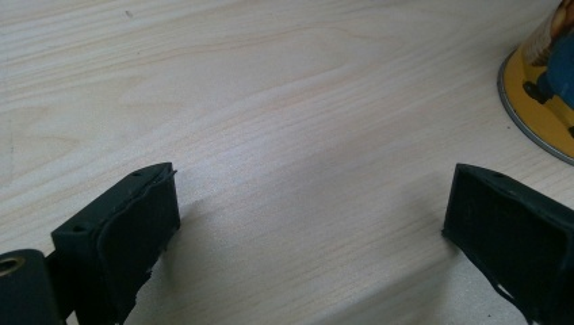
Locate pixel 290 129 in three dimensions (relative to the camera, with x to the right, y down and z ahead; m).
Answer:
(0.001, -0.014, 0.121)

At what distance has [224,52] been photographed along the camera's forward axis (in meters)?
0.140

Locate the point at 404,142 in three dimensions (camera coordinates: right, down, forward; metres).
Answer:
(0.047, -0.008, 0.118)

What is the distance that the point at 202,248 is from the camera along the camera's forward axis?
0.100 m

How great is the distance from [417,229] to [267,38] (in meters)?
0.109

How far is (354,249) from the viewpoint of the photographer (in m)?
0.100

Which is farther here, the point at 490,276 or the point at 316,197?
the point at 316,197

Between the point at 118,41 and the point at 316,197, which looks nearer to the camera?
the point at 316,197

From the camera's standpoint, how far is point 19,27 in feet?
0.481

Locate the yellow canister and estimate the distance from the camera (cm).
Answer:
[540, 95], 10.9 cm

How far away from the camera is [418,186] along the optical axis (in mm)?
110

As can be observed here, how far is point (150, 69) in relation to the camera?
0.135m

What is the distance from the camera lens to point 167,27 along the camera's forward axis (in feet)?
0.482

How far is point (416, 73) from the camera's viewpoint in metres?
0.134

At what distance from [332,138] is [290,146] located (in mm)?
17

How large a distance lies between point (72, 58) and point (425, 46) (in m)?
0.169

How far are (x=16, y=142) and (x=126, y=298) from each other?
9.6 cm

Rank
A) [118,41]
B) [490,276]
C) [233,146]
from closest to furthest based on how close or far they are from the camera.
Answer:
1. [490,276]
2. [233,146]
3. [118,41]
